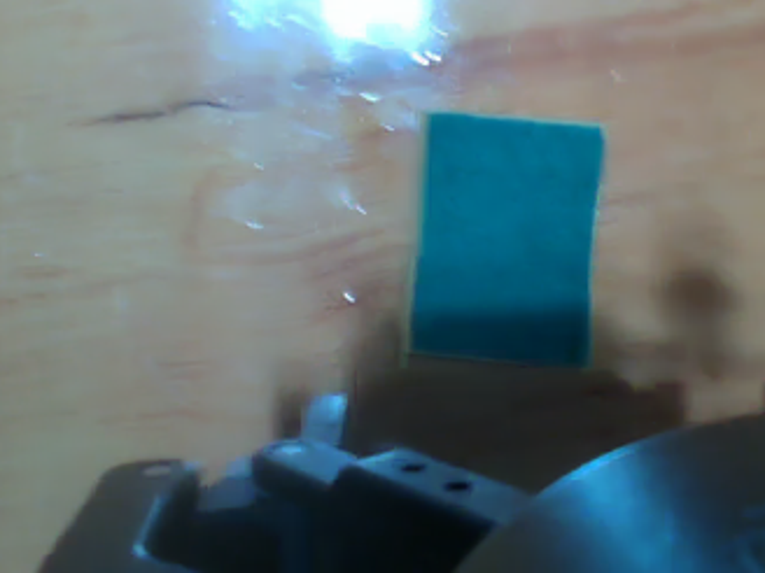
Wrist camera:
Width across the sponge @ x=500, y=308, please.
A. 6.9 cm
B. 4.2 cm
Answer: A.
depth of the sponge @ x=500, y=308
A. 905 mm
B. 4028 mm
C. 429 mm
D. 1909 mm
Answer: C.
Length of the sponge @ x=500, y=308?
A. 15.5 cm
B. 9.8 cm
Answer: B.
